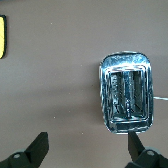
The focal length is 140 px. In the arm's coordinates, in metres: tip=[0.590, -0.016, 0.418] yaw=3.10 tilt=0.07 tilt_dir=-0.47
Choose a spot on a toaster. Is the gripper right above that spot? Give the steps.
Toaster: at (126, 93)
Going straight down, the gripper lands at: (99, 89)
Error right in the picture ≈ 0.086 m
Error up in the picture ≈ 0.012 m, after correcting for the viewing angle (in raw pixels, the point is below the landing spot)
Picture right, in the arm's axes = (cos(yaw), sin(yaw)) = (cos(3.10), sin(3.10)) = (-0.999, 0.042)
Picture up, in the arm's axes = (-sin(yaw), cos(yaw)) = (-0.042, -0.999)
Move = error right × picture right + error up × picture up = 0.086 × (-0.999, 0.042) + 0.012 × (-0.042, -0.999) = (-0.086, -0.008) m
New position = tip + move = (0.590, -0.016) + (-0.086, -0.008) = (0.504, -0.024) m
Distance to move = √((-0.086)² + (-0.008)²) = 0.086 m
Lined up (within 0.02 m)? 0.086 ≥ 0.02, so no
